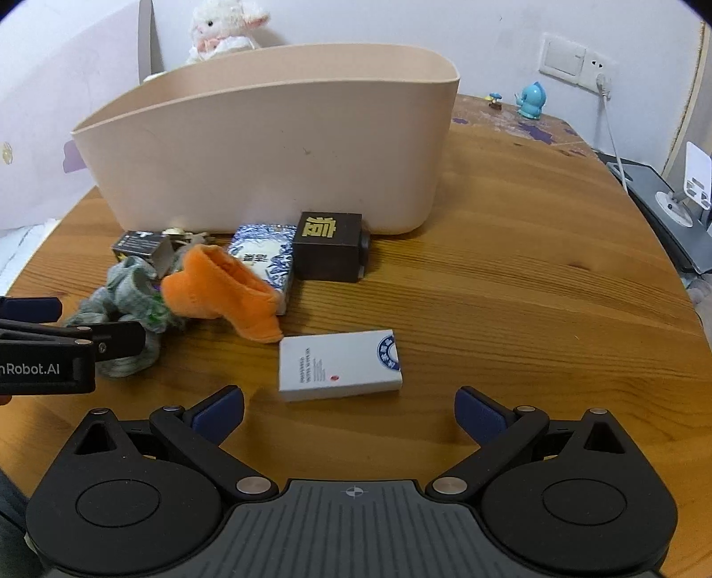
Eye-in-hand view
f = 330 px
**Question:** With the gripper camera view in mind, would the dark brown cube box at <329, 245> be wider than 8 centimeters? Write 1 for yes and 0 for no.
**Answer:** 0

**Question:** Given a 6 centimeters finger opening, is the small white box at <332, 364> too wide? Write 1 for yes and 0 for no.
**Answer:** 0

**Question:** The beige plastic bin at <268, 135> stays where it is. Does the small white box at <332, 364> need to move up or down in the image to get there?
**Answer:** up

